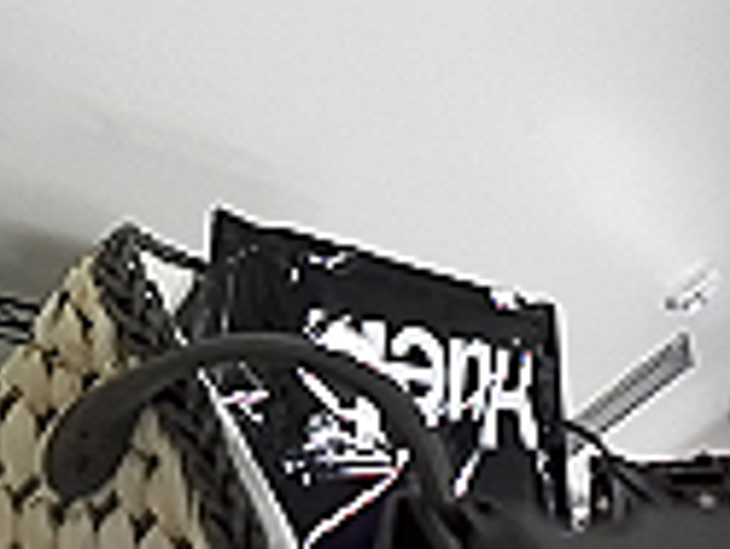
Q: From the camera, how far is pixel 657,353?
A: approx. 1577 mm
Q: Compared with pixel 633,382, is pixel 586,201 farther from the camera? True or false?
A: false
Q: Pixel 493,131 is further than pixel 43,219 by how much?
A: approx. 196 mm
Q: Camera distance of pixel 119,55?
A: approx. 370 mm
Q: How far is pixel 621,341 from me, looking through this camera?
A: approx. 1344 mm
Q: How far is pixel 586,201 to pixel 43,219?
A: approx. 717 mm
